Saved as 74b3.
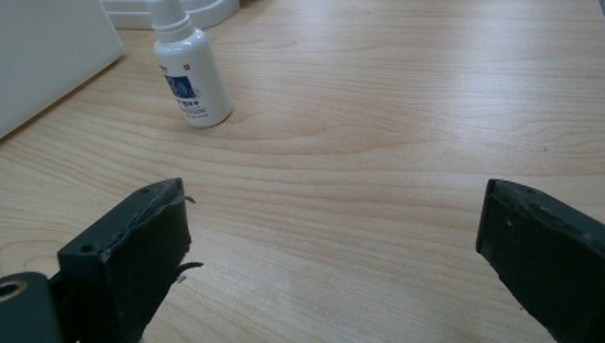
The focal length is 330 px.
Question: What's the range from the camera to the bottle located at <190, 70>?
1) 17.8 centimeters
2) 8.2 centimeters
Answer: 1

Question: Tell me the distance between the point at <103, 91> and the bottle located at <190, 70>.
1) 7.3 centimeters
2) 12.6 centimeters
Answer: 2

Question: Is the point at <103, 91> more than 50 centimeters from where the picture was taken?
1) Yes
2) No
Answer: 2

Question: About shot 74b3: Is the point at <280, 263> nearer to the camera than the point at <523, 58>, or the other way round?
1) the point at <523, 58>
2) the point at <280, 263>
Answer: 2

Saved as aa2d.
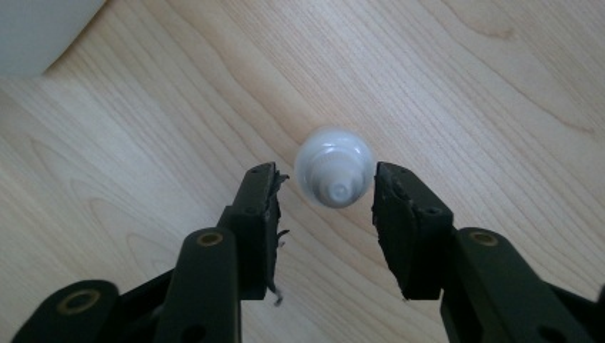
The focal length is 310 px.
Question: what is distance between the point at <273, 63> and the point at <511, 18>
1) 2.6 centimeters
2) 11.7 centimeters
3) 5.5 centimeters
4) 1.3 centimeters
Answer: 2

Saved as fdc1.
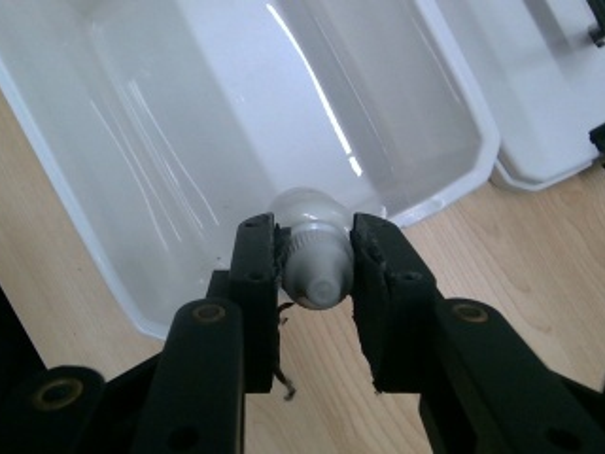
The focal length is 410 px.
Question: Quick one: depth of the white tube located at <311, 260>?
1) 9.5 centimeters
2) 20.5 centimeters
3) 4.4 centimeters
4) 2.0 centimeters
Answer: 1

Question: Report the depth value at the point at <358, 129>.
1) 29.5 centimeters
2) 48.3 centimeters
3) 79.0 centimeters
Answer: 1

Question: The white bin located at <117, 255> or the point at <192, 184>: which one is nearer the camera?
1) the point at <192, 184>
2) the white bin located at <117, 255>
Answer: 2

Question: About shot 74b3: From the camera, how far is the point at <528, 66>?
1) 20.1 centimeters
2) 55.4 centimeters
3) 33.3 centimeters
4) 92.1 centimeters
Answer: 1

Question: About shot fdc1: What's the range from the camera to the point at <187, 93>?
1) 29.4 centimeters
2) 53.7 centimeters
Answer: 1

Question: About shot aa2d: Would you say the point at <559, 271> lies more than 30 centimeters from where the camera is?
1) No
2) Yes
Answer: 1

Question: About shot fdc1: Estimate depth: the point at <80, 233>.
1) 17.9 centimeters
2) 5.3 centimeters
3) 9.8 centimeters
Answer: 1

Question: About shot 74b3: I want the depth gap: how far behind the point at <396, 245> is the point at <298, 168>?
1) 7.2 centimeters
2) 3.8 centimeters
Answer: 2

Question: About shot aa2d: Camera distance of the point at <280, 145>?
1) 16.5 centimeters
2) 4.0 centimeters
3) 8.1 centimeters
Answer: 1

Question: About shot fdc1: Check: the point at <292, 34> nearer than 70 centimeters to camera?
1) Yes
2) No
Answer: 1

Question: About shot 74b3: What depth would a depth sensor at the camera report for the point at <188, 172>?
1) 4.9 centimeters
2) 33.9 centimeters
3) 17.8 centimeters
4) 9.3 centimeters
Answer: 3

